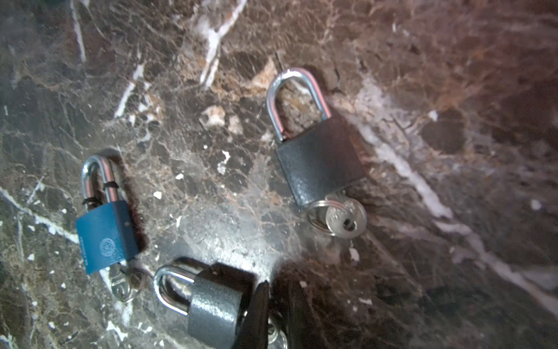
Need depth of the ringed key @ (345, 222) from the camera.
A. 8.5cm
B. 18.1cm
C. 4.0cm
A.
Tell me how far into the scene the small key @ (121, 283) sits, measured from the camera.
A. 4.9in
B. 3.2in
A.
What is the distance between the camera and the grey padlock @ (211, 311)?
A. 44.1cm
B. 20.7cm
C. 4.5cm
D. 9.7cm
D.
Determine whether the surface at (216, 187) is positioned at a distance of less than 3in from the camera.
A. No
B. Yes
A.
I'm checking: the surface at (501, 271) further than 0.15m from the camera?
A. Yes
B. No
B.
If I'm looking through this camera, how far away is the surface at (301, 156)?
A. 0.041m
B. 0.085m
B.
